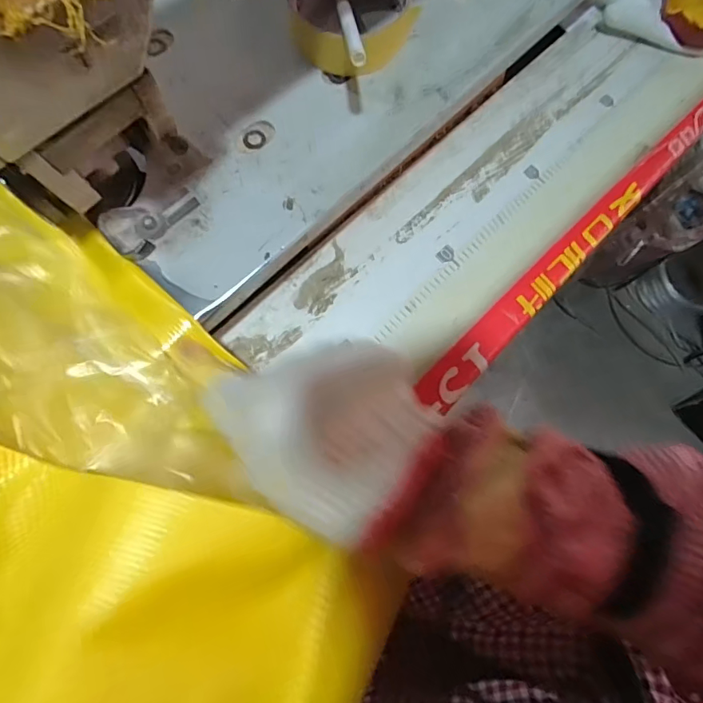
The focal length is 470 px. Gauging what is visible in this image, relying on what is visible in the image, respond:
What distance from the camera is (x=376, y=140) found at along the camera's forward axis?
0.290m

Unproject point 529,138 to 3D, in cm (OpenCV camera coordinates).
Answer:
(14.3, -17.2, 35.0)

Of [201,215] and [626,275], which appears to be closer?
[201,215]

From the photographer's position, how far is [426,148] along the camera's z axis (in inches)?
13.78

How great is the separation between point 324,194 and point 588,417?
1.025 metres

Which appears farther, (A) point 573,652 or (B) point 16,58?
(A) point 573,652

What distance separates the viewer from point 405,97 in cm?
29.5

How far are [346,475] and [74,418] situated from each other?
149mm

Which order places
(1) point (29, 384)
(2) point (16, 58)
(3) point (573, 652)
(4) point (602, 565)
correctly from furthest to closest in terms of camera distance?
(3) point (573, 652) → (1) point (29, 384) → (4) point (602, 565) → (2) point (16, 58)

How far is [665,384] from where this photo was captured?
1.113m

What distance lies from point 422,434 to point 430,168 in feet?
0.731

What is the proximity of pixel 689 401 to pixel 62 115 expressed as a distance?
1.316 m

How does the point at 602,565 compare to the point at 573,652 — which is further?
the point at 573,652

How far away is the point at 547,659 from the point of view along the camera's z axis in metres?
0.313

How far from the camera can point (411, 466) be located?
20.7 centimetres

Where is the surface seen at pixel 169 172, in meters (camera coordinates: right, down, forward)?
(-0.111, -0.111, 0.284)

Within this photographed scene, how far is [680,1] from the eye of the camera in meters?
0.338

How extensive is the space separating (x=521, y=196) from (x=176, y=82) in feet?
0.835

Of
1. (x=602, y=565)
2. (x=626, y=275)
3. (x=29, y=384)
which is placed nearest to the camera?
(x=602, y=565)

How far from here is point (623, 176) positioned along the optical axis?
341mm

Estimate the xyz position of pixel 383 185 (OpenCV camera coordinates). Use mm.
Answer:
(25, -127, 342)

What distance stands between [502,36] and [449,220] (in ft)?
0.444

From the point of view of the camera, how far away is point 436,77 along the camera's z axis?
297 millimetres
